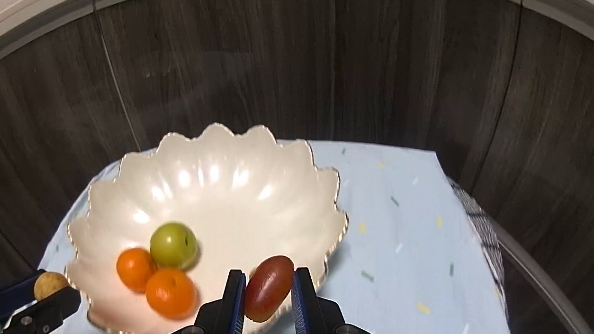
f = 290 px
A point one quarter of the way from the red oval fruit seen at (x=269, y=289) toward the green fruit seen at (x=174, y=245) lies on which side of the red oval fruit seen at (x=269, y=289), left or right?
Left
A list of the two items meant to run from left to right was accidentally written right to left. Which item heads that mistaken list, the green fruit seen at (x=174, y=245) or the red oval fruit seen at (x=269, y=289)?
The red oval fruit
